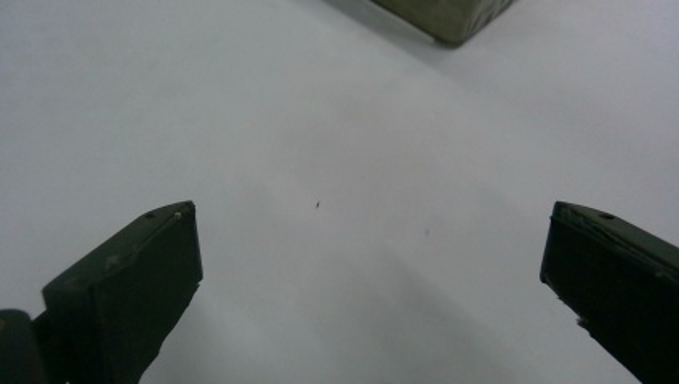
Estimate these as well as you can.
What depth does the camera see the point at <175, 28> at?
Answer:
It's about 20.4 cm away.
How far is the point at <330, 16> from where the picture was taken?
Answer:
21.5 cm or so.
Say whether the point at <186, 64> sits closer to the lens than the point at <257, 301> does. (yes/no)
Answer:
No
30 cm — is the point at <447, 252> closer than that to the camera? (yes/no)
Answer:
Yes
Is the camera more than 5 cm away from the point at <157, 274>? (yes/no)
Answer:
Yes
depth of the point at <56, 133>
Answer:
The camera is 16.4 cm from the point at <56, 133>.
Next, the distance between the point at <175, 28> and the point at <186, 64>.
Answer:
roughly 3.4 cm
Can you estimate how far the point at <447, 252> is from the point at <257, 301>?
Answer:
My estimate is 7.9 cm.
